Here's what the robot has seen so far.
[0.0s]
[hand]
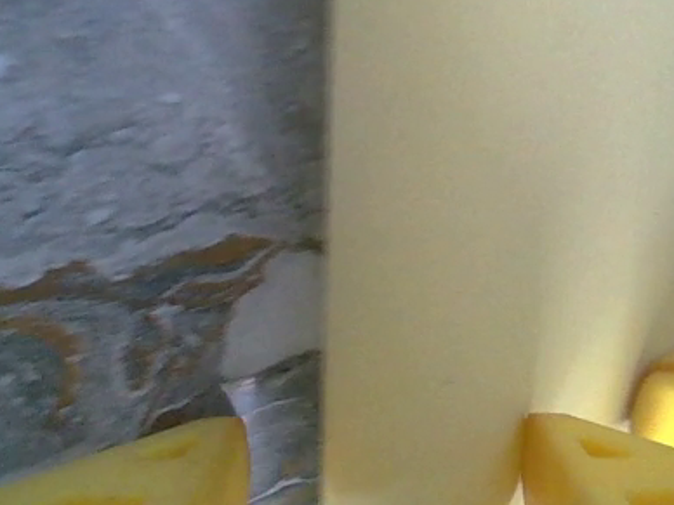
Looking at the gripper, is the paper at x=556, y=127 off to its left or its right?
It's right for the paper at x=556, y=127.
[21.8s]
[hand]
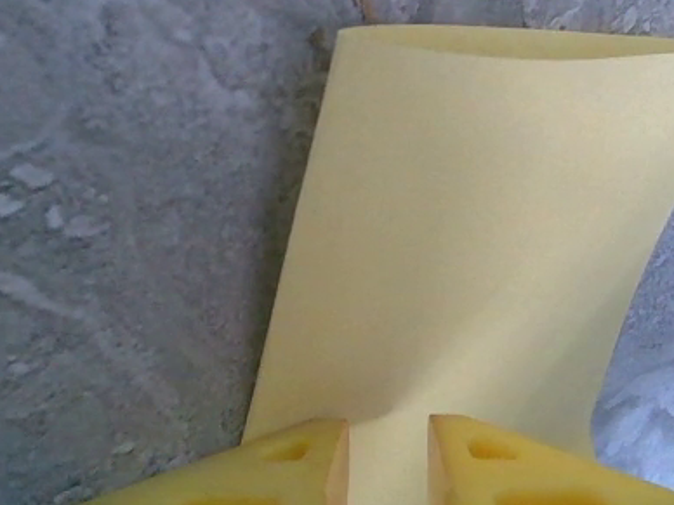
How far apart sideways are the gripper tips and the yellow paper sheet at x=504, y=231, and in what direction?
1.7 cm to the right, roughly.
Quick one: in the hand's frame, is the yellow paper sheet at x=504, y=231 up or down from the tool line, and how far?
Around 2.5 cm up, I think.
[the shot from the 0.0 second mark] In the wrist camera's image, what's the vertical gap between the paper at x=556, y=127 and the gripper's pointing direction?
About 3.7 cm up.
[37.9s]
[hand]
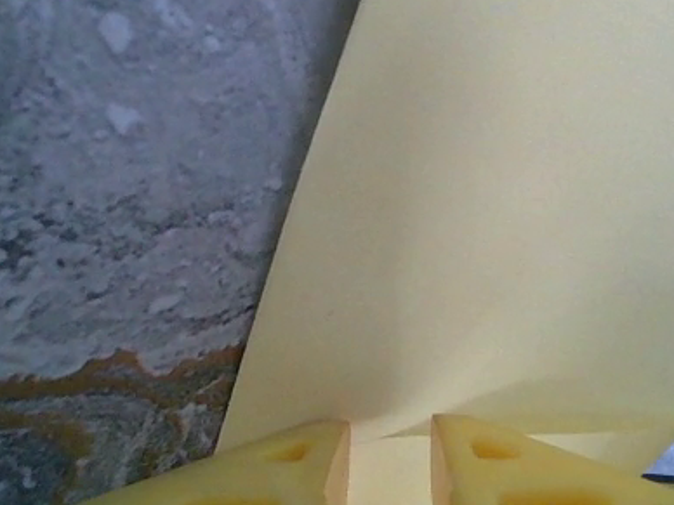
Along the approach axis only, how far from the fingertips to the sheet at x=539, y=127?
Estimated 2.0 cm.
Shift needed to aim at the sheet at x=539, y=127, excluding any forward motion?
2.1 cm to the right and 4.0 cm up in the tool frame.
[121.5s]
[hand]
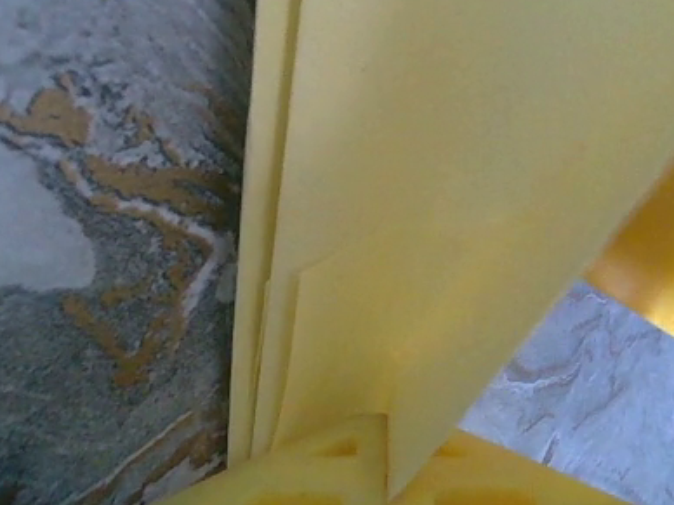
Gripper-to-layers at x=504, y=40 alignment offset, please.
1.3 cm to the right and 5.5 cm up should do it.
